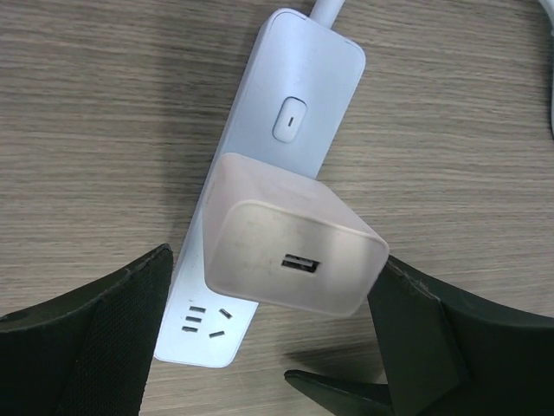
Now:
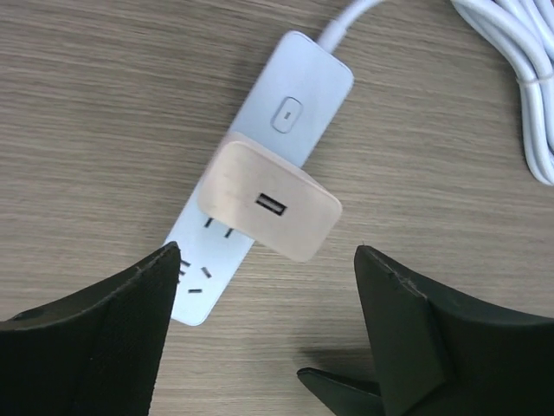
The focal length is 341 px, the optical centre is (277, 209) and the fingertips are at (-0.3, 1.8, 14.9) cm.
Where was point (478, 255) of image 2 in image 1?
[494, 237]
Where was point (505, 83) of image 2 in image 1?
[536, 36]
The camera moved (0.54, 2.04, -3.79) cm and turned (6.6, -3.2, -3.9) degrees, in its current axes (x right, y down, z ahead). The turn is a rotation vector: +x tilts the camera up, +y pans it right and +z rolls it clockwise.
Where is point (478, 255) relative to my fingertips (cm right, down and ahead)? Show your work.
In image 1: (494, 237)
Lens distortion: small
Without the rotation = (494, 237) rotated by (-6.6, 3.2, 3.9) degrees = (522, 295)
Shift in x = 522 - 478 = 44 px
Pixels from centre = 522 - 277 = 245 px
Depth = (focal length × move right - pixels from centre × move ahead) / shift = (341 × 0.54 - 245 × (-3.79)) / 44 = (184.14 - (-928.55)) / 44 = 1112.69 / 44 = 25.3 cm
Right of the camera = (x - centre x) × depth / focal length = (478 - 277) × 25.3 / 341 = 14.9 cm
Down from the camera = (y - centre y) × depth / focal length = (255 - 209) × 25.3 / 341 = 3.4 cm
Offset = (right, down, depth) - fingertips = (14.9, 3.4, 25.3) - (-0.3, 1.8, 14.9) = (15.2, 1.6, 10.4) cm
Would closing now pinch that exact spot? no
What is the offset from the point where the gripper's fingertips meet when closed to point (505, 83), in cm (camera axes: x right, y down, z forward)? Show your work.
In image 1: (536, 36)
Lens distortion: small
Without the rotation = (536, 36) rotated by (-6.6, 3.2, 3.9) degrees = (564, 95)
Shift in x = 564 - 505 = 59 px
Pixels from centre = 564 - 277 = 287 px
Depth = (focal length × move right - pixels from centre × move ahead) / shift = (341 × 0.54 - 287 × (-3.79)) / 59 = (184.14 - (-1087.73)) / 59 = 1271.87 / 59 = 21.6 cm
Right of the camera ≈ 14.6 cm
Down from the camera ≈ -8.1 cm
Offset = (right, down, depth) - fingertips = (14.6, -8.1, 21.6) - (-0.3, 1.8, 14.9) = (14.9, -9.9, 6.7) cm
Would closing now pinch that exact spot? no
